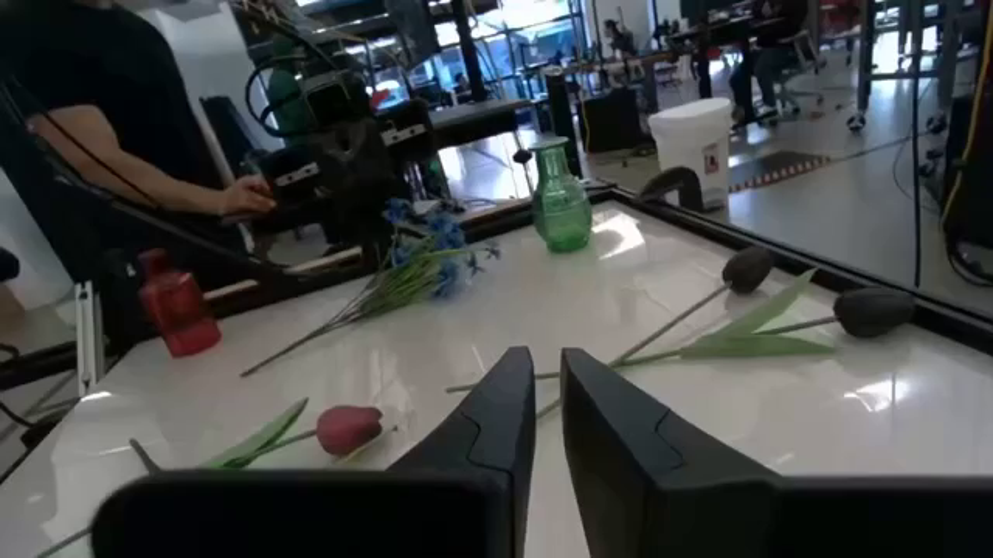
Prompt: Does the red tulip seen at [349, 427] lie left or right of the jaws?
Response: left

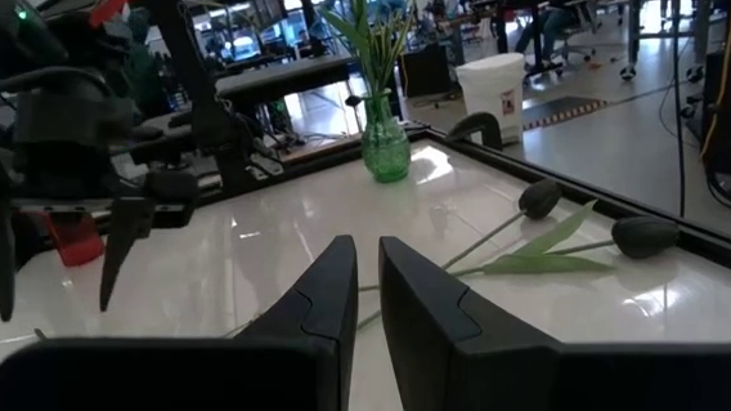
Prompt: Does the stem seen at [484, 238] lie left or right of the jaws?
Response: right

